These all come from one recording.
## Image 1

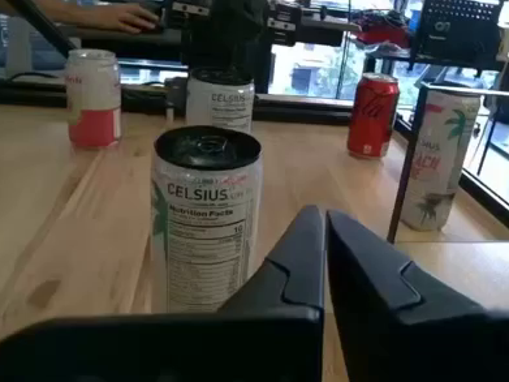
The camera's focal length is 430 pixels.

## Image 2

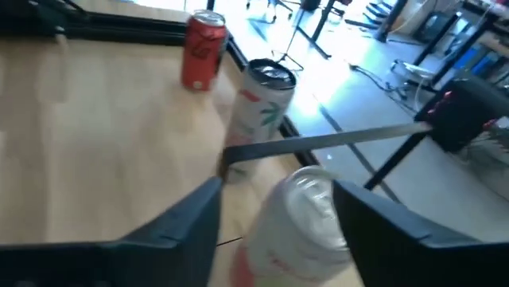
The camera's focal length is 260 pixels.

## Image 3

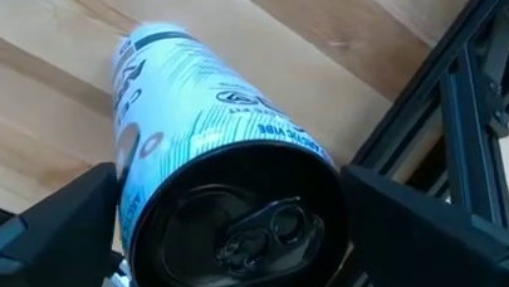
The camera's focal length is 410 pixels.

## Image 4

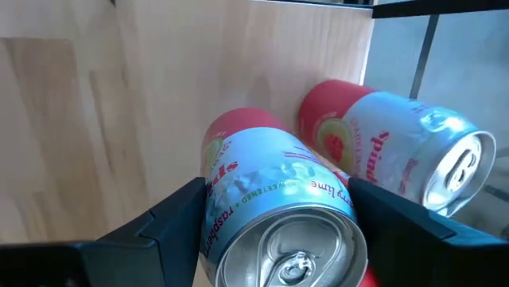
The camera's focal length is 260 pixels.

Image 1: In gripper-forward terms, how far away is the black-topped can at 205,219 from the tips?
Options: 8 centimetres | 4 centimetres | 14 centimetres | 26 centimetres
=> 8 centimetres
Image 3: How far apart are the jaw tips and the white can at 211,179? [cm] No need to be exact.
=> 2 centimetres
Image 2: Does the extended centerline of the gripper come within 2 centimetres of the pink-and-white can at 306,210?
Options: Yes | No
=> No
